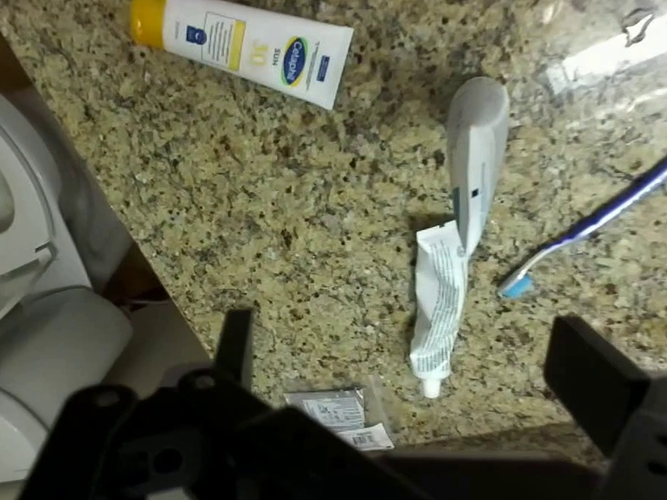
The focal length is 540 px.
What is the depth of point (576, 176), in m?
0.392
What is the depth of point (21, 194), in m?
1.121
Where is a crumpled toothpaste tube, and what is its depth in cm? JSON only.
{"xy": [440, 304], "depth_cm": 44.2}
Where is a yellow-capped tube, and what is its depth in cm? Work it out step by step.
Pixel: (256, 49)
Edges: (130, 23), (343, 69)
Apparent size = √((343 − 130)² + (69 − 23)²) = 218 px
Actual size ≈ 16.2 cm
Distance from the camera = focal length × actual size ÷ apparent size = 540 × 16.2 ÷ 218 = 40.1 cm
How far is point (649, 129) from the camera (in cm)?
36.6
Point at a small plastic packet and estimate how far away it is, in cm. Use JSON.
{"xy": [342, 411], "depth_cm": 55.8}
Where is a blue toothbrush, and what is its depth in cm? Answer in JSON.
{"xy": [616, 204], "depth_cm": 38.6}
